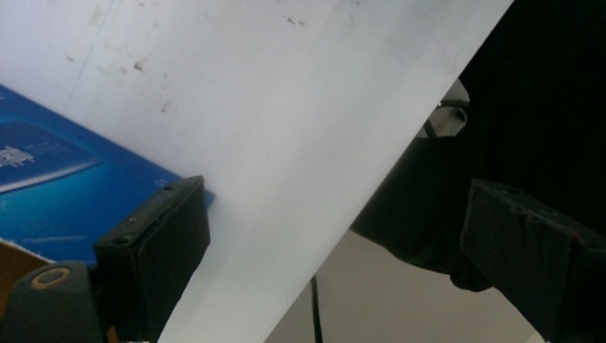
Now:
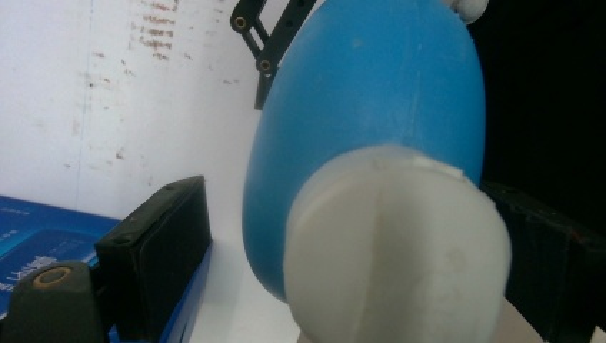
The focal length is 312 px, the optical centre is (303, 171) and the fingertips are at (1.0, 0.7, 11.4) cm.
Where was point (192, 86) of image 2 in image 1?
[251, 12]
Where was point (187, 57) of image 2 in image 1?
out of view
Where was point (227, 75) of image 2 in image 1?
[294, 12]
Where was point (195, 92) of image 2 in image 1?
[252, 20]
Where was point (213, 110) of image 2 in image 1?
[266, 48]
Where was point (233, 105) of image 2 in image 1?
[291, 49]
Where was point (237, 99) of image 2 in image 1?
[297, 44]
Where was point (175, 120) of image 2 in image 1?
[218, 45]
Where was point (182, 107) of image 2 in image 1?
[231, 33]
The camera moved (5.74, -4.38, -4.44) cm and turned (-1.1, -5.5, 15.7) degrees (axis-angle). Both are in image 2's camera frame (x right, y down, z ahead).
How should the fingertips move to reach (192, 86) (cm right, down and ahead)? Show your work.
Match in image 1: (251, 12)
Lens distortion: small
With the camera's turn undone = (251, 12) rotated by (1.1, 5.5, -15.7) degrees = (239, 23)
Shift in y = 23 − 86 = -63 px
Pixels from centre = 23 − 171 = -148 px
Depth = (focal length × move down − pixels from centre × move ahead) ÷ shift = (312 × (-4.38) − (-148) × (-4.44)) ÷ (-63) = (-1366.56 − 657.12) ÷ (-63) = -2023.68 ÷ (-63) = 32.1 cm
Right of the camera ≈ -11.6 cm
Down from the camera ≈ -8.9 cm
Offset = (right, down, depth) − fingertips = (-11.6, -8.9, 32.1) − (1.0, 0.7, 11.4) = (-12.6, -9.6, 20.7) cm
Between the fingers? no
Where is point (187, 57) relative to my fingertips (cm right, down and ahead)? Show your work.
Match in image 1: out of view, so can't triangulate
Depth by eye ≈ 31.2 cm
Right of the camera = (x − centre x) × depth ÷ focal length = (187 − 303) × 31.2 ÷ 312 = -11.6 cm
Down from the camera = (y − centre y) × depth ÷ focal length = (57 − 171) × 31.2 ÷ 312 = -11.4 cm
Offset = (right, down, depth) − fingertips = (-11.6, -11.4, 31.2) − (1.0, 0.7, 11.4) = (-12.6, -12.1, 19.8) cm
Between the fingers? no
